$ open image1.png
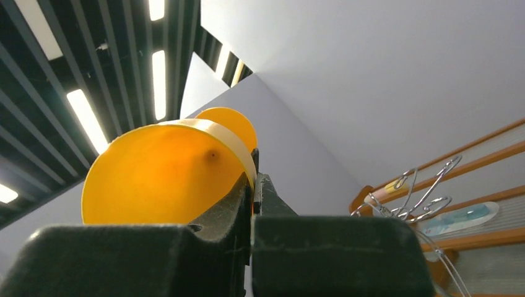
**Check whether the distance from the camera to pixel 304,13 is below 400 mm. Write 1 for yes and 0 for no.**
0

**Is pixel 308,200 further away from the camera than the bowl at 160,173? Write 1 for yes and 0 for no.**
1

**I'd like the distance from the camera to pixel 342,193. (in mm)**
1006 mm

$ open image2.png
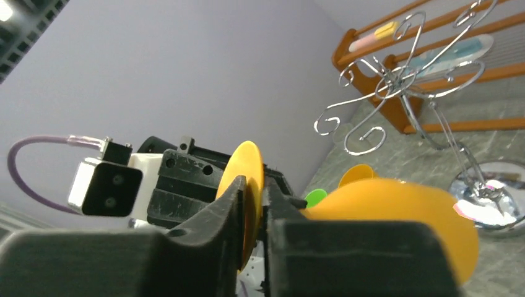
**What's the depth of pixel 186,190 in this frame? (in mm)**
207 mm

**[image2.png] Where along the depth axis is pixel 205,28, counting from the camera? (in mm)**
781 mm

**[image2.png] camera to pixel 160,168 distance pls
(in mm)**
207 mm

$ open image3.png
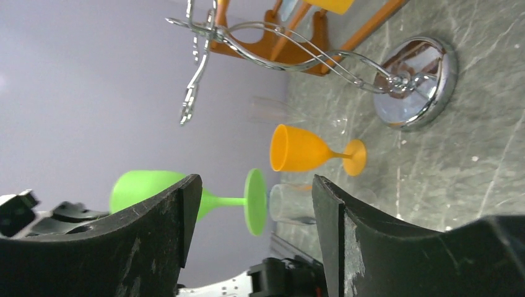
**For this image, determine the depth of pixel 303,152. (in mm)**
461 mm

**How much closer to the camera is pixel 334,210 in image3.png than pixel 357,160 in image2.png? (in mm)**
720 mm

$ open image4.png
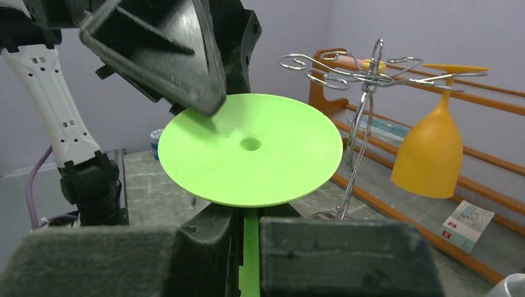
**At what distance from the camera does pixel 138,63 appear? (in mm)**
132 mm

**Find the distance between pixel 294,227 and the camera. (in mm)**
34 mm

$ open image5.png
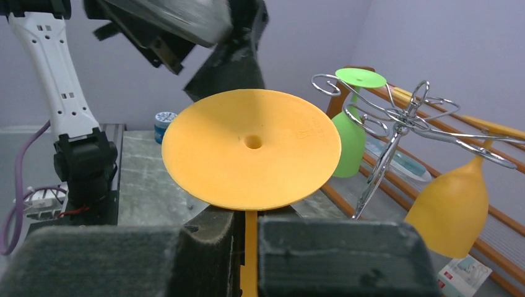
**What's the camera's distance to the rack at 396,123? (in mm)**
331 mm

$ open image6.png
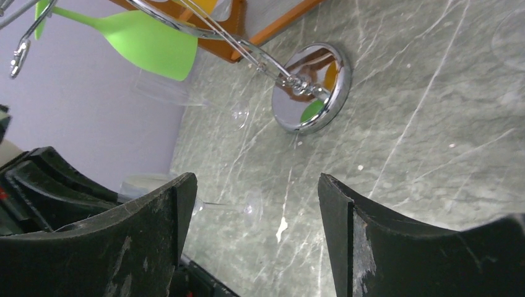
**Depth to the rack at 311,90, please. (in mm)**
388 mm

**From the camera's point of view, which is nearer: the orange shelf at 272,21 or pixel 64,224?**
pixel 64,224

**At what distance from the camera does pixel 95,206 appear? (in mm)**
276 mm

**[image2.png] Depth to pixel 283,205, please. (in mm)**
96 mm

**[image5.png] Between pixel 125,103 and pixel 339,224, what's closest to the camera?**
pixel 339,224

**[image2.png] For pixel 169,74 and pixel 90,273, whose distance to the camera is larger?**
pixel 169,74

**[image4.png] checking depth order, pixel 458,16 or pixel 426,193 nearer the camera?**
pixel 426,193

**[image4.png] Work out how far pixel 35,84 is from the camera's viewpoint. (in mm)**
412 mm

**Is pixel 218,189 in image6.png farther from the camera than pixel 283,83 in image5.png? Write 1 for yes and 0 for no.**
0

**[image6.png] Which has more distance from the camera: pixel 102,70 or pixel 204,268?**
pixel 102,70

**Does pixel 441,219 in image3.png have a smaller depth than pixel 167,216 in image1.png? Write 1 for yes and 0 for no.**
0

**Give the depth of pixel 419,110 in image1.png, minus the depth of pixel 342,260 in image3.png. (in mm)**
582 mm

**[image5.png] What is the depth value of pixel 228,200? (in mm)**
92 mm

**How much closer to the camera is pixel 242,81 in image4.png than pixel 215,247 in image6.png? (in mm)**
343 mm

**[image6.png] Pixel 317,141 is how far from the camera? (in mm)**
387 mm

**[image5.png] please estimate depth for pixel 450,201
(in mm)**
327 mm

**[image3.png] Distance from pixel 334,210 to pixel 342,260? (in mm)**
17 mm

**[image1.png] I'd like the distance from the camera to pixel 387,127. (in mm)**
781 mm

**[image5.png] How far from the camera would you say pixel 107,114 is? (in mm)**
732 mm

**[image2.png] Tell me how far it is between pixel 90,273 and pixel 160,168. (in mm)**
187 mm

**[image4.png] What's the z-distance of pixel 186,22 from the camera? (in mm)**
137 mm

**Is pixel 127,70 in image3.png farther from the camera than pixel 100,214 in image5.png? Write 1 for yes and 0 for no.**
1

